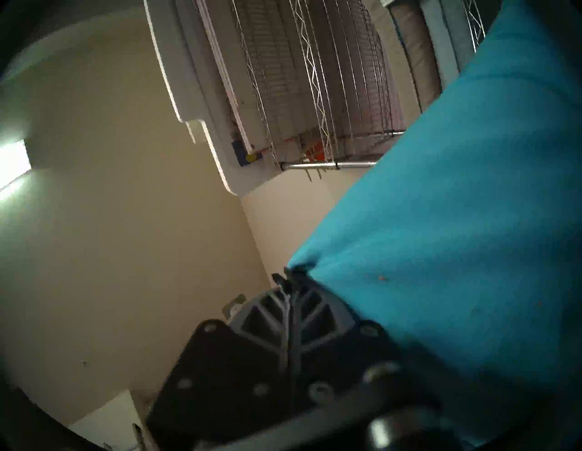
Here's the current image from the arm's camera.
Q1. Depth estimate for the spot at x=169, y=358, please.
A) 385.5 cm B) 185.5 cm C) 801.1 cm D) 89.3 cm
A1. B

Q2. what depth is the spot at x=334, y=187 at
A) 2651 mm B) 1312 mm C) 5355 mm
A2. B

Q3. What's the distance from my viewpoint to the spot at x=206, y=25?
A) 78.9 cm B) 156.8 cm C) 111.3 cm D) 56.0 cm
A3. D

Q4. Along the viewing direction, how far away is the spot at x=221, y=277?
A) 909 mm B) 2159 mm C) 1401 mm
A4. B

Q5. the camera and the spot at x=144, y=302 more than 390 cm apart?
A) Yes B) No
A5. B

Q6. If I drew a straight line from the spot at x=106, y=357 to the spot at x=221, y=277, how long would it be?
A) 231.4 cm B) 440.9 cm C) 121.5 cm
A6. C

